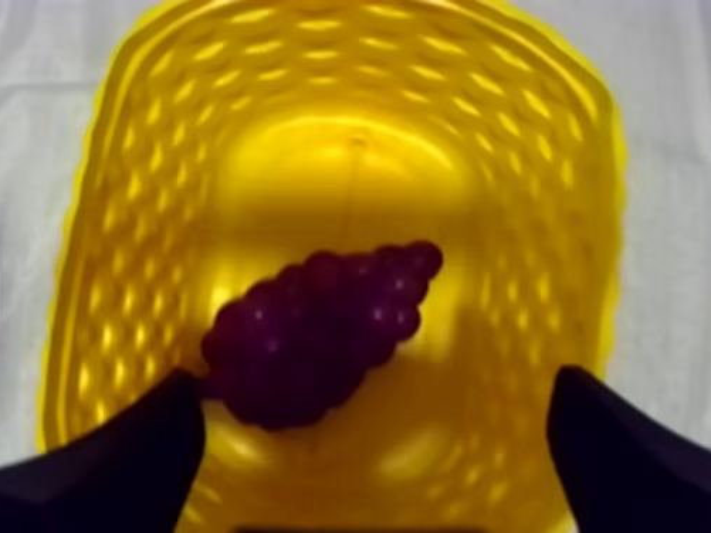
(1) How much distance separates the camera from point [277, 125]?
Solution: 25.7 cm
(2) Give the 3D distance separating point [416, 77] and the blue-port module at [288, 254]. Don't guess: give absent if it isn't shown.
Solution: absent
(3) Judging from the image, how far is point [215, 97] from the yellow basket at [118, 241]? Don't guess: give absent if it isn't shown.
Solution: 7.4 cm
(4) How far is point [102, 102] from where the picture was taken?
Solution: 15.9 cm
